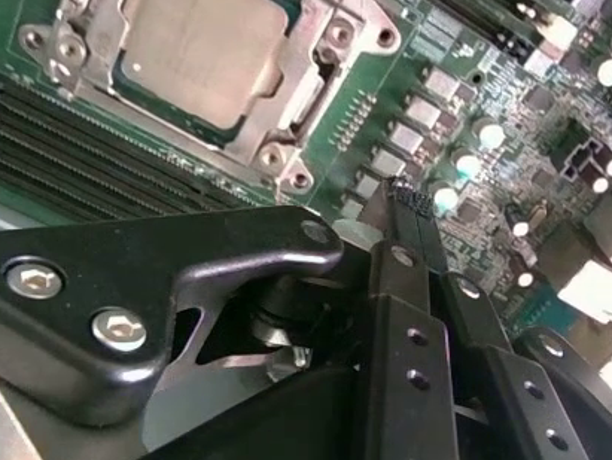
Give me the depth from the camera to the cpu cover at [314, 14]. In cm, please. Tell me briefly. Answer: The camera is 17.4 centimetres from the cpu cover at [314, 14].
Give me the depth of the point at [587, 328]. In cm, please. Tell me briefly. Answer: The camera is 20.7 centimetres from the point at [587, 328].
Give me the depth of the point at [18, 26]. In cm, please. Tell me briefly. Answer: The camera is 19.1 centimetres from the point at [18, 26].
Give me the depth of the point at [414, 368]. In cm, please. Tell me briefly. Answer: The camera is 8.6 centimetres from the point at [414, 368].
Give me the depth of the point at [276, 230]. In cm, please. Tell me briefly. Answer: The camera is 11.2 centimetres from the point at [276, 230].
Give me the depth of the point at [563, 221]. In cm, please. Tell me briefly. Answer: The camera is 20.7 centimetres from the point at [563, 221].
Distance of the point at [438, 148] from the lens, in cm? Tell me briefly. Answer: It's roughly 19.9 centimetres from the lens.
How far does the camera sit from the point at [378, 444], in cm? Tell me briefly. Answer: Roughly 6.9 centimetres from the viewpoint.
